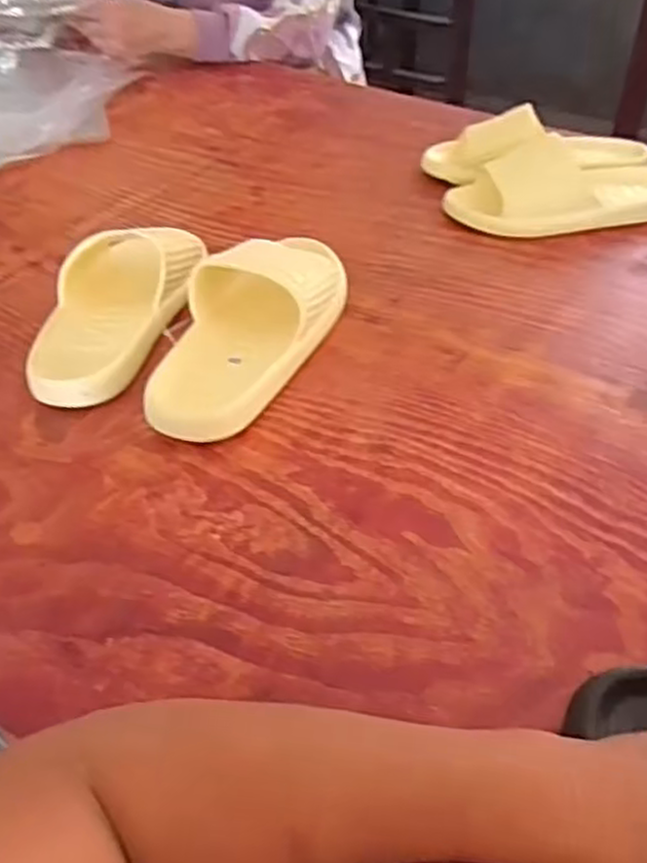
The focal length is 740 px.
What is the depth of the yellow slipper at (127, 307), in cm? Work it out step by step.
Edge pixels: (149, 227), (67, 410)
Physical size across the view ≈ 16.4 cm
Apparent size = √((149 - 67)² + (410 - 227)²) = 201 px
Depth = focal length · physical size / apparent size = 740 · 16.4 / 201 = 60.4 cm
